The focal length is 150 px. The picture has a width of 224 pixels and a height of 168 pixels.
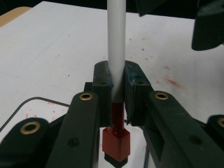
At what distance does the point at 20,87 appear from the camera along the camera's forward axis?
0.214 m

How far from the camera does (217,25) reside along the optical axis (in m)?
0.073

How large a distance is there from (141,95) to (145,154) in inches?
3.94

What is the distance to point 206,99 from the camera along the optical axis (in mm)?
202

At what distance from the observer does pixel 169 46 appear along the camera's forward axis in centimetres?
28.5

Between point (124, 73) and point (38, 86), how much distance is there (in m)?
0.172

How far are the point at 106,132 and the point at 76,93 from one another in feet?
0.409

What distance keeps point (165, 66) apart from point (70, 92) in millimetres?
154

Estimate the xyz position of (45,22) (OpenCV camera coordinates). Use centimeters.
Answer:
(-16.0, -14.6, 35.7)

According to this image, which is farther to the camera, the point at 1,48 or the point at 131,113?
the point at 1,48

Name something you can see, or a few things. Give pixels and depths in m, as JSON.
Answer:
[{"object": "white barrel", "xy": [115, 45], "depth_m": 0.080}]

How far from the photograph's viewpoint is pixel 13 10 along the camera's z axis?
440mm

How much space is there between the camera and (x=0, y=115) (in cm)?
18.2

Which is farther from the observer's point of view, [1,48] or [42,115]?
[1,48]

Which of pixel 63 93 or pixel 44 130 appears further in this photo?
pixel 63 93

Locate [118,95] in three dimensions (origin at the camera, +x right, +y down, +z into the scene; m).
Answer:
(0.004, 0.007, 0.091)

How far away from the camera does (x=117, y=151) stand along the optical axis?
8.9cm

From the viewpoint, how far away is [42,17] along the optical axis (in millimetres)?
375
